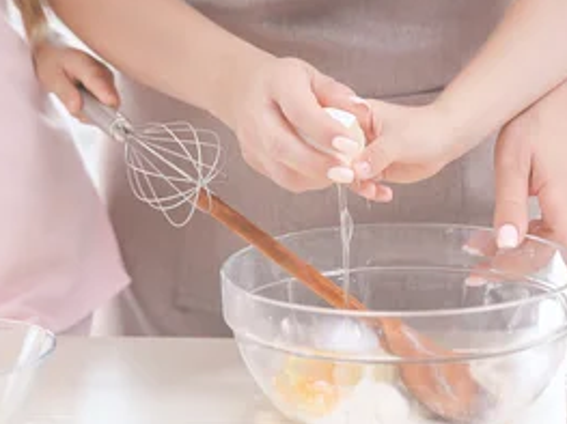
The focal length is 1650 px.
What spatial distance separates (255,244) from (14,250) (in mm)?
369

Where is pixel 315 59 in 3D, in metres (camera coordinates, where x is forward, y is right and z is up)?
(1.47, 0.03, 0.14)

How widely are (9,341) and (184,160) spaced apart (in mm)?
410

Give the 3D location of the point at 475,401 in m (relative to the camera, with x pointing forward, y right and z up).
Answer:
(1.07, 0.12, -0.12)

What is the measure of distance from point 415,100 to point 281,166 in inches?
12.4

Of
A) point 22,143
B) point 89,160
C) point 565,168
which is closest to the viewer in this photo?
point 565,168

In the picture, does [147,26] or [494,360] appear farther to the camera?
[147,26]

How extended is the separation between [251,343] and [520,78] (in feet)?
0.99

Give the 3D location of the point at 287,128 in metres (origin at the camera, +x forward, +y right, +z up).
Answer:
(1.16, 0.00, 0.06)

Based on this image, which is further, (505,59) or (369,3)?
(369,3)

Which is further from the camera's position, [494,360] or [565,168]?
[565,168]

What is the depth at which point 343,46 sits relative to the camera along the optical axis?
1457mm

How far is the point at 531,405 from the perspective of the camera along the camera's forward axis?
44.6 inches

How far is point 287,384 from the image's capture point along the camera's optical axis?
1085 millimetres

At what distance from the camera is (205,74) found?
50.5 inches

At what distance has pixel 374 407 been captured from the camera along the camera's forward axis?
1.06 metres

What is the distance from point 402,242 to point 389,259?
0.06 ft

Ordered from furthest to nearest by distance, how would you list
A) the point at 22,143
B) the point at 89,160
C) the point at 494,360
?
1. the point at 89,160
2. the point at 22,143
3. the point at 494,360

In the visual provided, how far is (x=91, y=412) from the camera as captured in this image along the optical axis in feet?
3.81

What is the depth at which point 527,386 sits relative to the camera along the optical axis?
1.08 metres

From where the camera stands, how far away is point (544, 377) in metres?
1.09

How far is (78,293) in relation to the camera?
150cm

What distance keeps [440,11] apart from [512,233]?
349 mm
